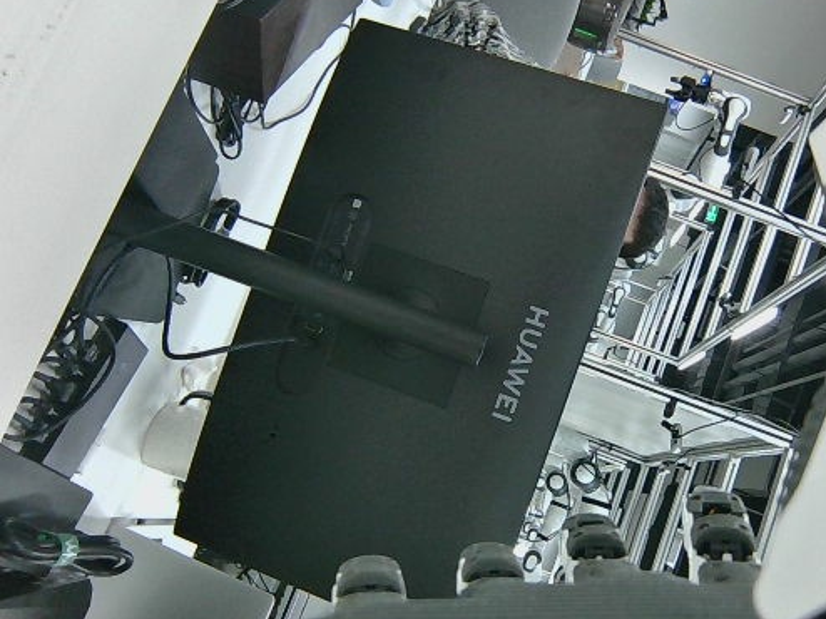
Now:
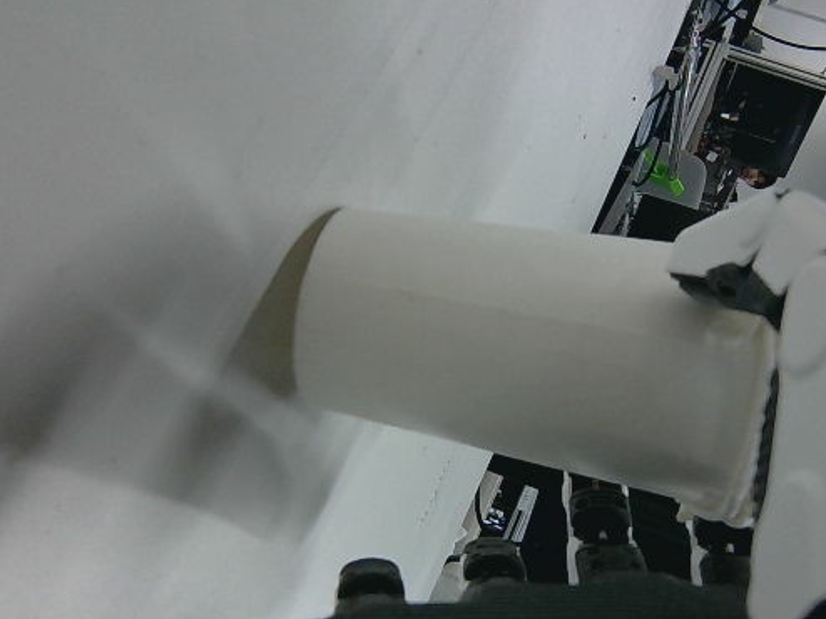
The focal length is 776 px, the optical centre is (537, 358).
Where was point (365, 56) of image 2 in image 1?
out of view
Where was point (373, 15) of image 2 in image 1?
out of view
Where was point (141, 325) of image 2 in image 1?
out of view
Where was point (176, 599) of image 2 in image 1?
out of view
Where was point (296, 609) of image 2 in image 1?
out of view
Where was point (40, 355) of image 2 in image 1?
out of view
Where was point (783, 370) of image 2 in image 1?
on the gripper
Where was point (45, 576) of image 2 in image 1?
out of view
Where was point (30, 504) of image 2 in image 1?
out of view
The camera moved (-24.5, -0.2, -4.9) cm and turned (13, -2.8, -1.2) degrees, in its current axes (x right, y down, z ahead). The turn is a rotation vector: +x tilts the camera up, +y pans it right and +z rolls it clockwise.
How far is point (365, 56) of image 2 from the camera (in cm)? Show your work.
Same point in image 1: out of view, so can't triangulate
Estimated depth ≈ 18.6 cm
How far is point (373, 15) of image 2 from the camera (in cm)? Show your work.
Same point in image 1: out of view, so can't triangulate
Estimated depth ≈ 18.4 cm
